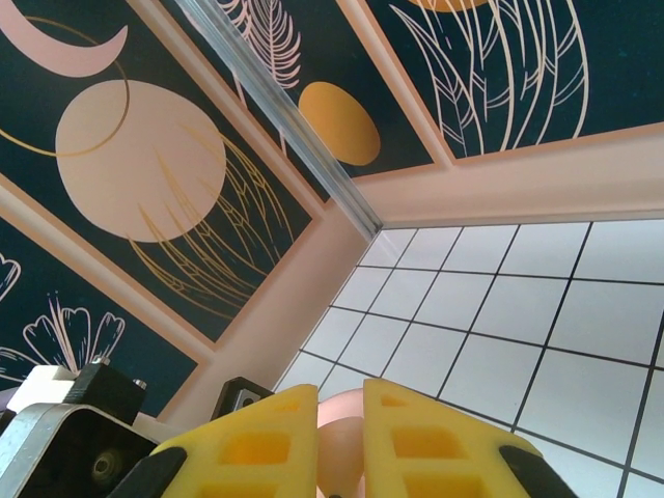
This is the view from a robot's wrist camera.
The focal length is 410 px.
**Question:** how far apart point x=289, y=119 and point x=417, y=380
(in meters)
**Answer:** Roughly 0.520 meters in a straight line.

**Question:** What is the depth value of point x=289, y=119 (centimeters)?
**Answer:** Approximately 77.8 centimeters.

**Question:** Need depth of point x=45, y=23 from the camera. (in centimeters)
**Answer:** Around 56.1 centimeters.

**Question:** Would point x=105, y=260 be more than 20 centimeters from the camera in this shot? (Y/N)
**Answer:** Y

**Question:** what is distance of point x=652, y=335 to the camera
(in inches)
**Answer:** Estimated at 15.9 inches.

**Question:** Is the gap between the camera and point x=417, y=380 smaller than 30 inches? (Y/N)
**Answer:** Y

